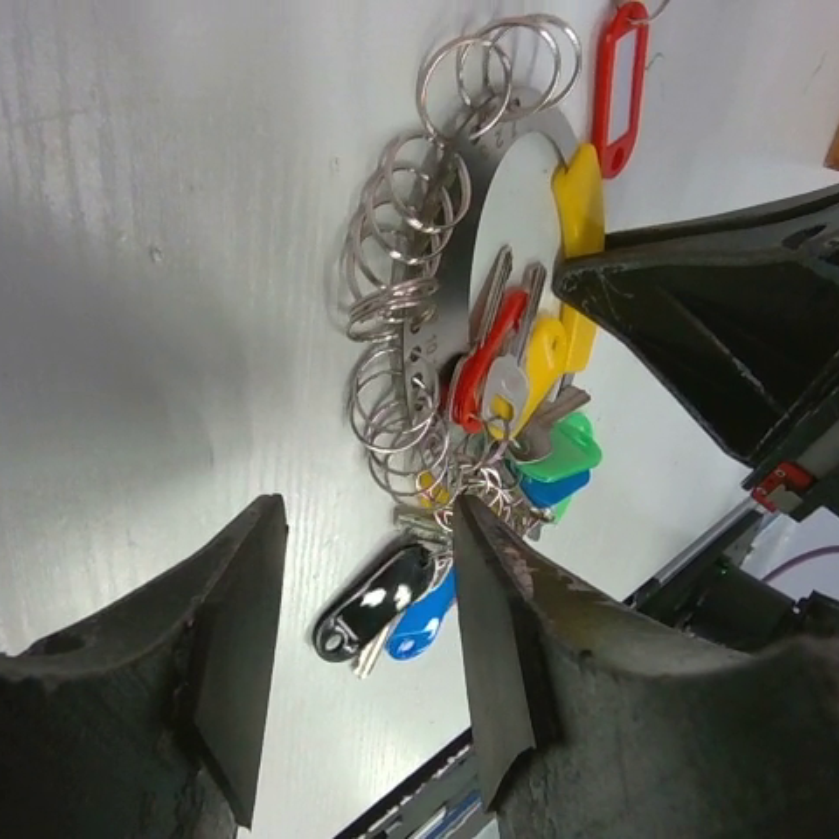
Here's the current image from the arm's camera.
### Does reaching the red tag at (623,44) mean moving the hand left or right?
Right.

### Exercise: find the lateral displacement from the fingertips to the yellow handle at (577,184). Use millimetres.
Right by 62 mm.

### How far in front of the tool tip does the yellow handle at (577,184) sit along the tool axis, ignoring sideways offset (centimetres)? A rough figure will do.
~10 cm.

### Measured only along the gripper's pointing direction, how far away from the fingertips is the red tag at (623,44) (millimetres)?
~121 mm.

